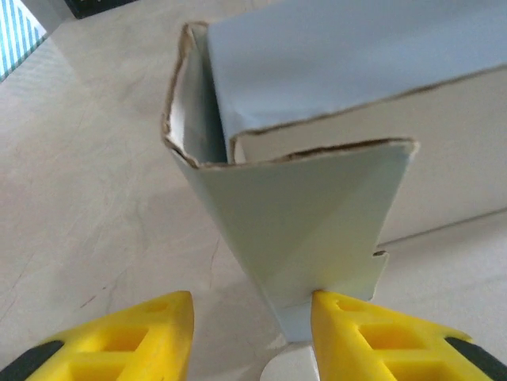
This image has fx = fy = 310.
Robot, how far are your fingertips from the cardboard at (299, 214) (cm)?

about 4.6 cm

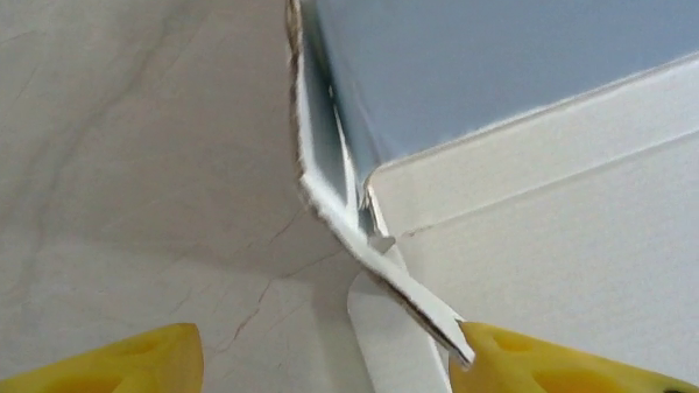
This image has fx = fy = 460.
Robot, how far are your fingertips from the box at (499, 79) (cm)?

about 6.1 cm

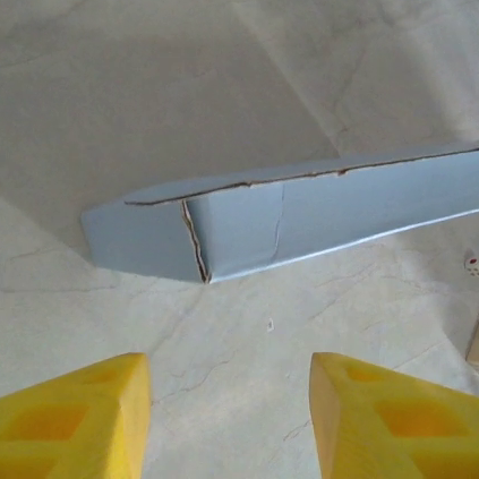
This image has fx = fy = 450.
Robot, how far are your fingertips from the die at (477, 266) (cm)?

about 36.4 cm

